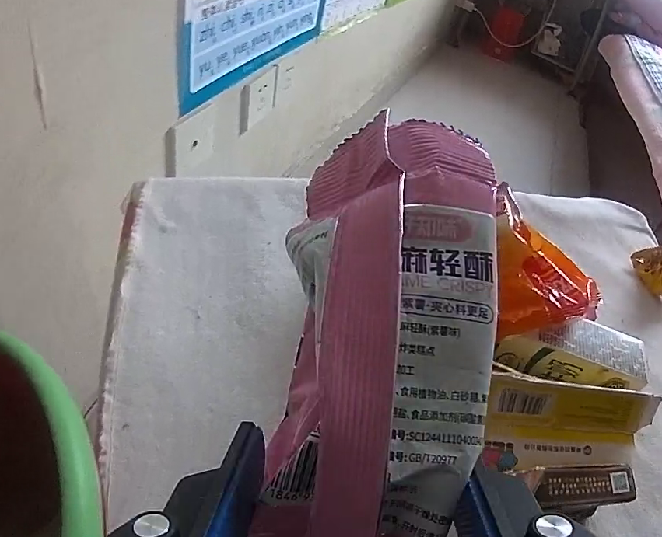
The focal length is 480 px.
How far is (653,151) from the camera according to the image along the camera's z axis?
86.1cm

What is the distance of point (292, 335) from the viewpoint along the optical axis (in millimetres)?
302

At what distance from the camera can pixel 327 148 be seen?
116.9 cm

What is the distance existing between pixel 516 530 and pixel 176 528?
6.1 cm

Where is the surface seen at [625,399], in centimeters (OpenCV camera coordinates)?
(17.9, 7.6, 24.3)

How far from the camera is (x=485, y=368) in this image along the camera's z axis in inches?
3.70

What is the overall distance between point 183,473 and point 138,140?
40.3 centimetres

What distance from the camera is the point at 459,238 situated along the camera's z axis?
0.348ft

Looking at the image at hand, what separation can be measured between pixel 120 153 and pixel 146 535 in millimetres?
493

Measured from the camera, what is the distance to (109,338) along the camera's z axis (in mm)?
275

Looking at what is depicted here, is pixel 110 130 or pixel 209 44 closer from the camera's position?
pixel 110 130

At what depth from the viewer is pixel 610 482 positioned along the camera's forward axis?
20.9 centimetres

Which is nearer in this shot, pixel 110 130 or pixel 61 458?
pixel 61 458

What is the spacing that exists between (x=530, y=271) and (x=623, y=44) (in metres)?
1.749

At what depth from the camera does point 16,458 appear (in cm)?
28.8

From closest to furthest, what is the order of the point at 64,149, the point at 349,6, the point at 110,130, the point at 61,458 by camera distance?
1. the point at 61,458
2. the point at 64,149
3. the point at 110,130
4. the point at 349,6

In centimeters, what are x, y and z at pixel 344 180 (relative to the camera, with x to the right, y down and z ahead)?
(0.3, -2.4, 13.0)

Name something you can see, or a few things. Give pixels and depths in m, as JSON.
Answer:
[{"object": "dark flat bar wrapper", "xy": [583, 484], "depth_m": 0.207}, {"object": "small gold wrapper", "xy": [654, 270], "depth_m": 0.397}, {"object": "orange wrapper", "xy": [542, 280], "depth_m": 0.278}, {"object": "yellow carton", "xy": [570, 410], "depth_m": 0.245}, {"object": "white-clothed bench", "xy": [211, 292], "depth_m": 0.314}, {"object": "pink snack bag", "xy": [375, 386], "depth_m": 0.093}]
